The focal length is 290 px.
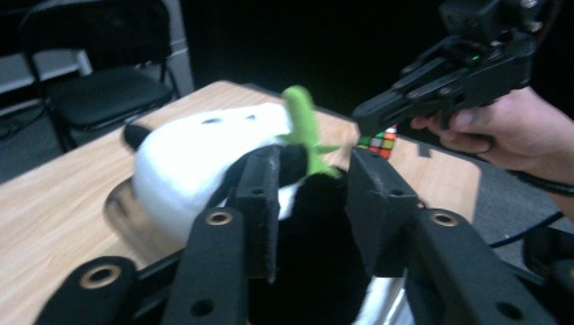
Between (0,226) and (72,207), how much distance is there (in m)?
0.078

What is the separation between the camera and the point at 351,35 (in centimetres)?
109.4

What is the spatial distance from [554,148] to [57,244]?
0.534 metres

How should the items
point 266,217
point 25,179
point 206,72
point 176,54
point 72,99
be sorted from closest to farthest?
1. point 266,217
2. point 25,179
3. point 72,99
4. point 206,72
5. point 176,54

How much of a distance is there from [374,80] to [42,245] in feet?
3.532

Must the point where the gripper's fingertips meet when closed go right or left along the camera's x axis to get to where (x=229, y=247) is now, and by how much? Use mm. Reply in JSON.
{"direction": "left", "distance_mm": 22}

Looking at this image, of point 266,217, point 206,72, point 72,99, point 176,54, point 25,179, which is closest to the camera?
point 266,217

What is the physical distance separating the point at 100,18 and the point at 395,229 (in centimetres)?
103.3

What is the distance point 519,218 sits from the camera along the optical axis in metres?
1.286

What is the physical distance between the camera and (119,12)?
0.863 m

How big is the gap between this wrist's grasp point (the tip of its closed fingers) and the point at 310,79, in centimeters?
123.3

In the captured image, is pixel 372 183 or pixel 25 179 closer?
pixel 372 183

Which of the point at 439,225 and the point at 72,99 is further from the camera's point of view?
the point at 72,99

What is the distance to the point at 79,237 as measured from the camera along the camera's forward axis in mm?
363

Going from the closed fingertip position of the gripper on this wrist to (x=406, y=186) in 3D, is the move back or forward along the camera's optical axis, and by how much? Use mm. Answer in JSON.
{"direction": "back", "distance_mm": 34}

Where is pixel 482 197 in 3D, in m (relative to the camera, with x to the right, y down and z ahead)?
(0.929, 0.162, 1.386)

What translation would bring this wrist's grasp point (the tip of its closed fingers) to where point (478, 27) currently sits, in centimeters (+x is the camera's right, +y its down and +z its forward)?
(13.1, -10.6, 10.0)

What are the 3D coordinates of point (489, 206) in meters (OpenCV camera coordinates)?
(0.930, 0.201, 1.341)

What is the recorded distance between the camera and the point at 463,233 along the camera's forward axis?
0.066 meters

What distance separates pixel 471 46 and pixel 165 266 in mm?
268

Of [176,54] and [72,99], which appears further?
[176,54]

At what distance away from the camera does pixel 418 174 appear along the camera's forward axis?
1.594 ft

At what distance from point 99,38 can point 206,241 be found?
3.406 ft

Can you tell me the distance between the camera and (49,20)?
74.3 centimetres

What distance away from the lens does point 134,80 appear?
1178 mm

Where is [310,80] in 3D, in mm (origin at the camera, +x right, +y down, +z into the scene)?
(103, -361, 1289)

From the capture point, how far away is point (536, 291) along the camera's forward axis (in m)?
0.060
